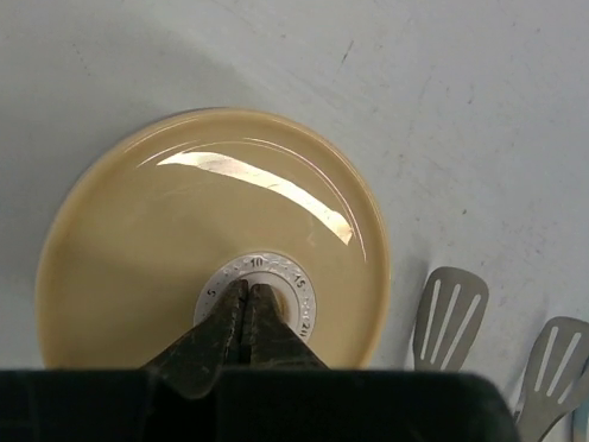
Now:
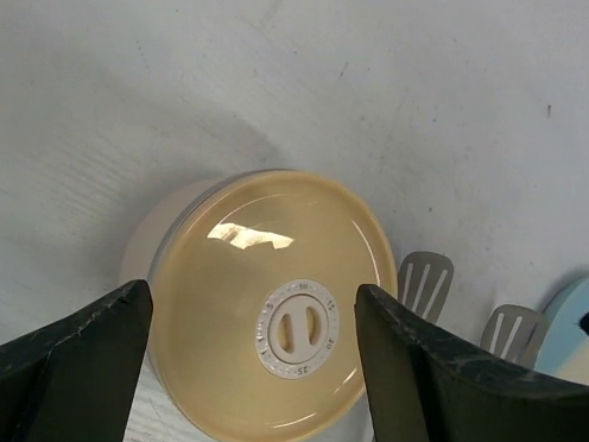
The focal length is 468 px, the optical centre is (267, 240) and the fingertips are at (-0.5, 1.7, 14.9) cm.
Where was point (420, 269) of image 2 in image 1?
[449, 288]
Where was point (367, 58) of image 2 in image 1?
[381, 29]
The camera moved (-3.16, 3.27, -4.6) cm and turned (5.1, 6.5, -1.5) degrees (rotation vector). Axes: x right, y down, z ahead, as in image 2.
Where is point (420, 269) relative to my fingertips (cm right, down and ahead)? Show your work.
Match in image 1: (449, 288)
Lens distortion: small
Without the rotation = (449, 288) rotated by (-5.1, -6.5, 1.5) degrees = (390, 332)
Shift in y = 332 - 269 = 63 px
Pixels from centre = 332 - 240 = 92 px
Depth = (focal length * move down - pixels from centre * move ahead) / shift = (468 * 3.27 - 92 * (-4.6)) / 63 = (1530.36 - (-423.2)) / 63 = 1953.56 / 63 = 31.0 cm
Right of the camera = (x - centre x) * depth / focal length = (420 - 267) * 31.0 / 468 = 10.1 cm
Down from the camera = (y - centre y) * depth / focal length = (269 - 240) * 31.0 / 468 = 1.9 cm
From the fingertips = (right, down, depth) - fingertips = (10.1, 1.9, 31.0) - (-0.5, 1.7, 14.9) = (10.6, 0.2, 16.1) cm
Between the fingers? no
